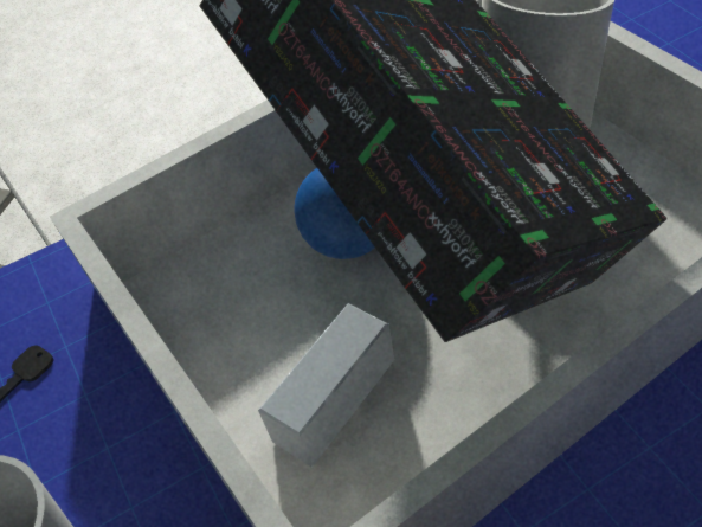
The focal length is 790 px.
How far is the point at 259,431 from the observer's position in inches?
18.79

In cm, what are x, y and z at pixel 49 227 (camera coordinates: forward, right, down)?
(180.4, -67.8, -8.0)

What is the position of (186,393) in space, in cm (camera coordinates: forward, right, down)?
(41.6, -8.6, 6.8)

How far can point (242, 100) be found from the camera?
200.7 centimetres

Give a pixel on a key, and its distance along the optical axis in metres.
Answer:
[23, 371], 0.528 metres

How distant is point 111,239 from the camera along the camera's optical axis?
21.14 inches

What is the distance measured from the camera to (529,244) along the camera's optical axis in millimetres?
304

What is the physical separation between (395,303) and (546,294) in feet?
0.503

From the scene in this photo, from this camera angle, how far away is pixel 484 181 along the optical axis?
0.317m

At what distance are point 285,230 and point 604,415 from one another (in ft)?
0.845

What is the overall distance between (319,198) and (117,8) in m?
2.072

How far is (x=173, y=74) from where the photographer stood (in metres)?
2.111

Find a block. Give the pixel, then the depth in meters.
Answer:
(328, 384), 0.443 meters

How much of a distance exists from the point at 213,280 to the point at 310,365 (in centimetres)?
13.6

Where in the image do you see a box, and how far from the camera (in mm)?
[439,143], 321 mm

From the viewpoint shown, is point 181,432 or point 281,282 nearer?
point 181,432

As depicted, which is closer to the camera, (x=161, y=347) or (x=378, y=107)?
(x=378, y=107)

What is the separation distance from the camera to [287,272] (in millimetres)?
552

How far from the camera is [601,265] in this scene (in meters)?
0.419
